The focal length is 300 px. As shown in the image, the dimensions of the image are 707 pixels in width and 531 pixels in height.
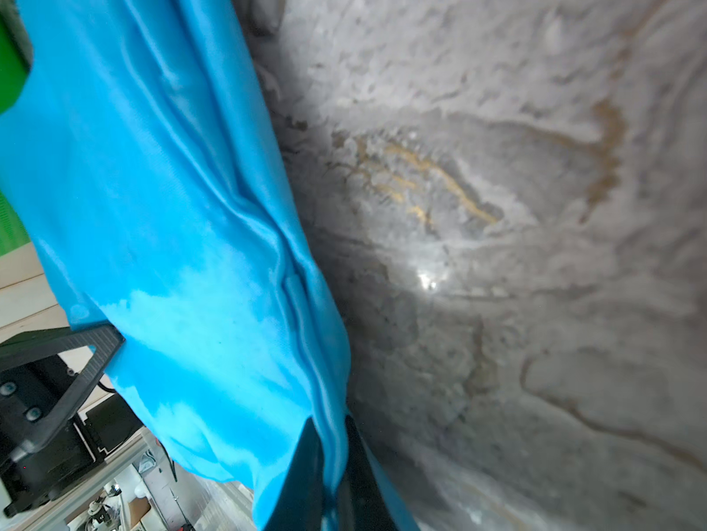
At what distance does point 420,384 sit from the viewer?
8.8 cm

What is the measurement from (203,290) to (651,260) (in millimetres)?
111

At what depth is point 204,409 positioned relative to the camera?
5.90 inches

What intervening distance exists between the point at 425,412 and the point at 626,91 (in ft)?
0.269

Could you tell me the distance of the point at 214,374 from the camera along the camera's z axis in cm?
13.0

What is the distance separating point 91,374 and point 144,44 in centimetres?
20.9

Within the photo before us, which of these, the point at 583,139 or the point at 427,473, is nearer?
the point at 583,139

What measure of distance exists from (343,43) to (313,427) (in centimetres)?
8.8

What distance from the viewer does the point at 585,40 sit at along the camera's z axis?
4.3cm

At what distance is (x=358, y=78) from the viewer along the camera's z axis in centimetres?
6.1

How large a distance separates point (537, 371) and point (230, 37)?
95 millimetres

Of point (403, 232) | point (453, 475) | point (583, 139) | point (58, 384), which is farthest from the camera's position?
point (58, 384)

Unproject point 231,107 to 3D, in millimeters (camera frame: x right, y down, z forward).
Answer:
(-28, -34, 67)

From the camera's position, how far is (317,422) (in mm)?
80

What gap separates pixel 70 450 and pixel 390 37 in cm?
52.7

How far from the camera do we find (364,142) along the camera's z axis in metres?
0.066

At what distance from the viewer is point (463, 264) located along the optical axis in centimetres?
6.6

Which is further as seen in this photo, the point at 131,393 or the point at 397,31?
the point at 131,393

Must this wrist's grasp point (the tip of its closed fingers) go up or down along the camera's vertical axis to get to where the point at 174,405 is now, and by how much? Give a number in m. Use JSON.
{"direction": "down", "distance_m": 0.029}

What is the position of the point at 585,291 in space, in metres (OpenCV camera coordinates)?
(0.041, 0.004, 0.055)

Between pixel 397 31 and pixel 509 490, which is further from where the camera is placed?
pixel 509 490

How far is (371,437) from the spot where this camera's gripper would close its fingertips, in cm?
2.6

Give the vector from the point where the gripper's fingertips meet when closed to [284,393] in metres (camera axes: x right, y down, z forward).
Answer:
(-0.021, -0.006, 0.014)

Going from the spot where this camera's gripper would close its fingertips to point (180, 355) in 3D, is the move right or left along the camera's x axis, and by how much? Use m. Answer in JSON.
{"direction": "left", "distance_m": 0.081}

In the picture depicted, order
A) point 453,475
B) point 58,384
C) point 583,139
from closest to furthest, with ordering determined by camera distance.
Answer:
point 583,139 < point 453,475 < point 58,384

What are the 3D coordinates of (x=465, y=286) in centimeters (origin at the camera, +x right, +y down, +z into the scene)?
(2.5, 0.4, 6.7)

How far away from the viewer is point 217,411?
0.142 meters
